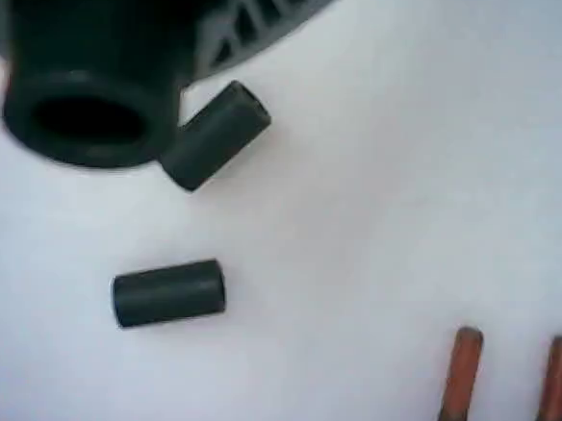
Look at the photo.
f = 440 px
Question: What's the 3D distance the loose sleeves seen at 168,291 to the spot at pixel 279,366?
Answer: ~90 millimetres

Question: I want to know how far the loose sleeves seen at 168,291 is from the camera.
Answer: ~275 millimetres

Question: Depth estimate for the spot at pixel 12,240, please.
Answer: ~306 millimetres

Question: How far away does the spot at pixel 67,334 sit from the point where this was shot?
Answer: ~287 millimetres

